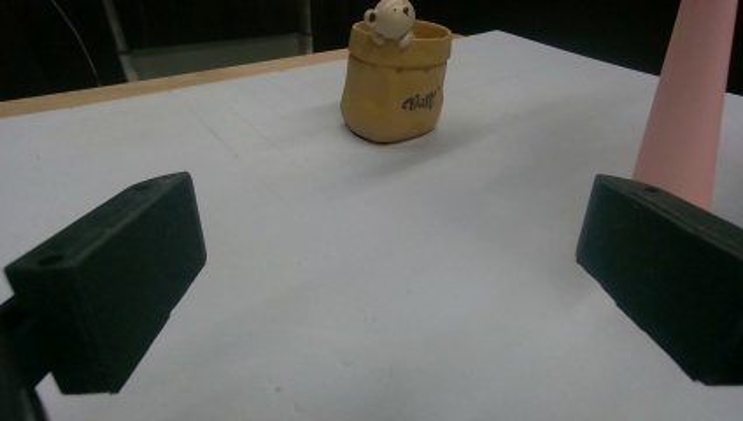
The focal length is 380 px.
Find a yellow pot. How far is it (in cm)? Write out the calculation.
Location: (395, 83)
Opposite edges: (347, 65), (444, 79)
Size in the image = √((444 - 347)² + (79 - 65)²) = 98 px
Physical size ≈ 7.5 cm
Depth = focal length · physical size / size in the image = 380 · 7.5 / 98 = 29.1 cm
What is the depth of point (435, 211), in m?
0.237
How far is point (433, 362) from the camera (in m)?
0.155
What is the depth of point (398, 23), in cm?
24.4
